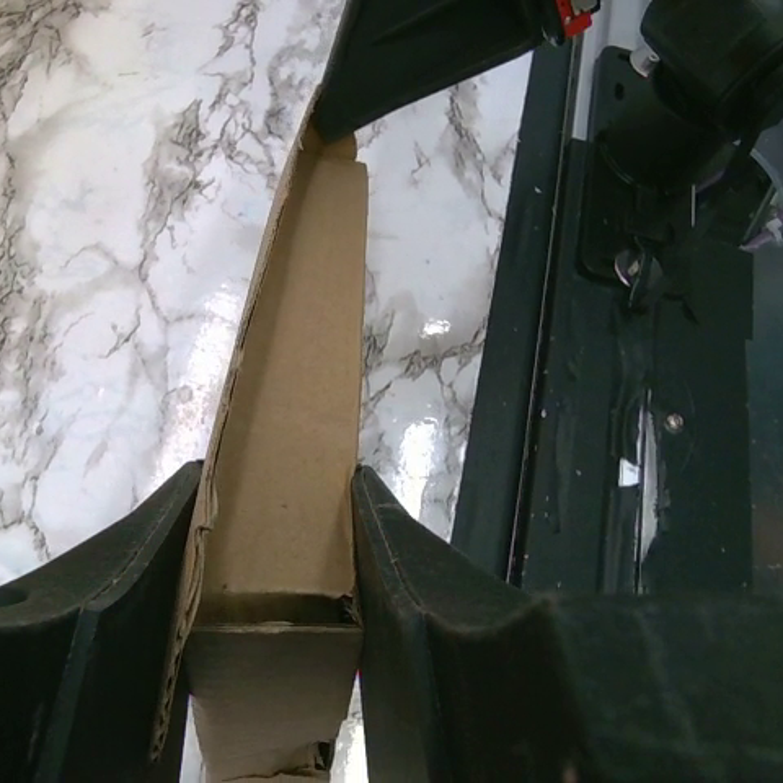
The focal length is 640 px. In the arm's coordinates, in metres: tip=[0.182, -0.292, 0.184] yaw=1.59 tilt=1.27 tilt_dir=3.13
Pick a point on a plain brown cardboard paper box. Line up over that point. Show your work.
Plain brown cardboard paper box: pixel (269, 619)
Spot straight below the gripper: (277, 479)
Offset right in the image ≈ -0.003 m
Offset up in the image ≈ -0.033 m
Image right, in the arm's axes = (cos(yaw), sin(yaw)) = (cos(1.59), sin(1.59)) = (-0.019, 1.000)
Image up, in the arm's axes = (-sin(yaw), cos(yaw)) = (-1.000, -0.019)
Move = offset right · image right + offset up · image up = -0.003 · (-0.019, 1.000) + (-0.033) · (-1.000, -0.019) = (0.033, -0.002) m
Goal = tip + move = (0.182, -0.292) + (0.033, -0.002) = (0.215, -0.294) m
Length of the move = √(0.033² + (-0.002)²) = 0.033 m
Already lined up (within 0.02 m)? 0.033 ≥ 0.02, so no
